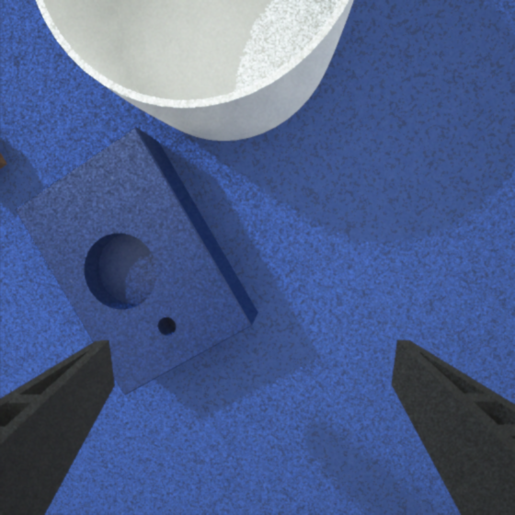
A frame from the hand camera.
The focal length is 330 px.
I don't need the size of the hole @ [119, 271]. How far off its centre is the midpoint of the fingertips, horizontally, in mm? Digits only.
55
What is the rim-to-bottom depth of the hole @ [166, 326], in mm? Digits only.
10
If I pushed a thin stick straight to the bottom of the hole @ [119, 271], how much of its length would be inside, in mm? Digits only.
9
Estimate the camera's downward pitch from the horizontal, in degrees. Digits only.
82
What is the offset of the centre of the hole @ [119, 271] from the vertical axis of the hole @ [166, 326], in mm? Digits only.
26
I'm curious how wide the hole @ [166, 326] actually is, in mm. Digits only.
7
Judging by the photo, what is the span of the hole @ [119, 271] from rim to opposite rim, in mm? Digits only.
27
